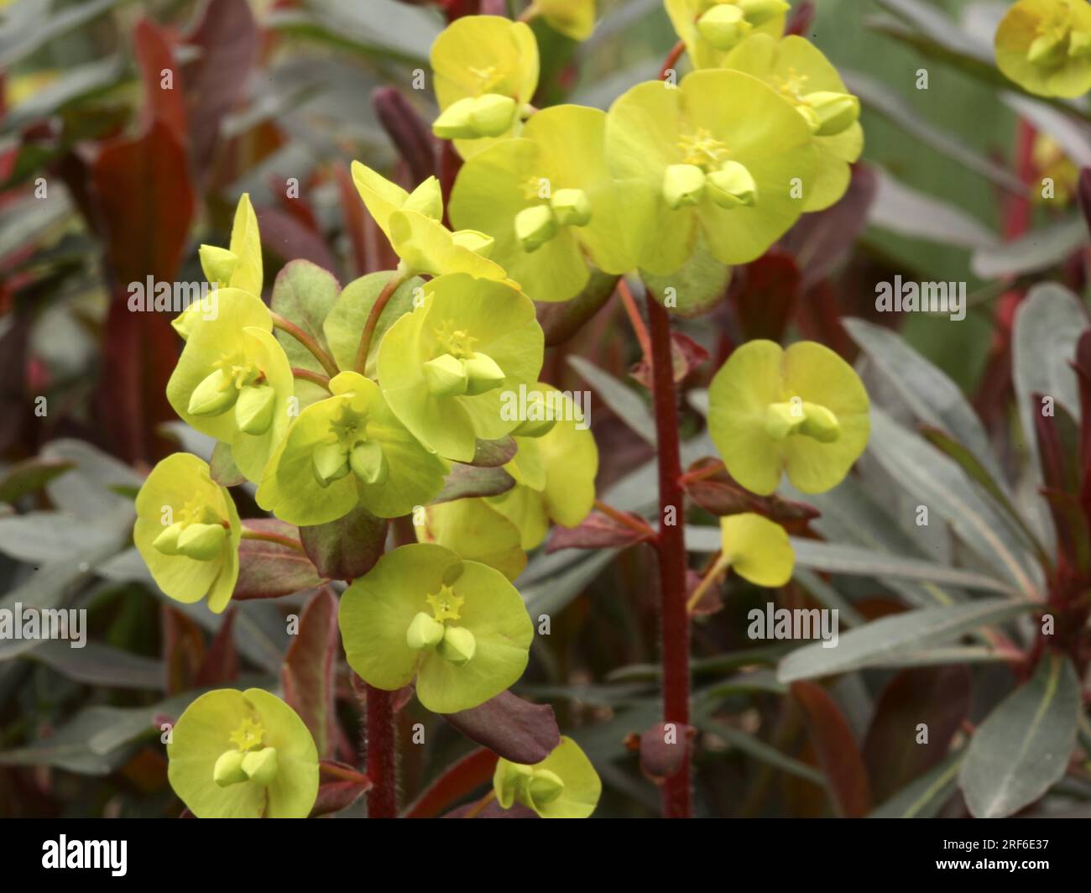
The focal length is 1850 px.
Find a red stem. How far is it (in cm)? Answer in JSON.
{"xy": [670, 560], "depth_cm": 23.2}
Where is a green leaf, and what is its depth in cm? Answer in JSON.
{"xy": [897, 638], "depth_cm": 26.7}
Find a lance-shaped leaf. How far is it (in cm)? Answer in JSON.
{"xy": [1022, 743], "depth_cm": 26.2}
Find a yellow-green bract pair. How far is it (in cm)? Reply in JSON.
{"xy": [243, 758], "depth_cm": 19.9}
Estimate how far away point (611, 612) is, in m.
0.349
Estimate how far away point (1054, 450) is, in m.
0.277
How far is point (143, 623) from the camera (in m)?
0.342
